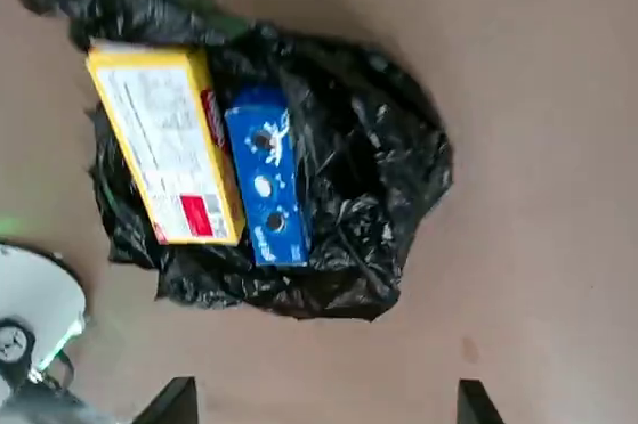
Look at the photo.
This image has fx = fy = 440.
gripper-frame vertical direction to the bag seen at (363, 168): up
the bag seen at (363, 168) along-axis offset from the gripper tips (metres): 0.210
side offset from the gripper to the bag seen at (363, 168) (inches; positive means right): 0.5
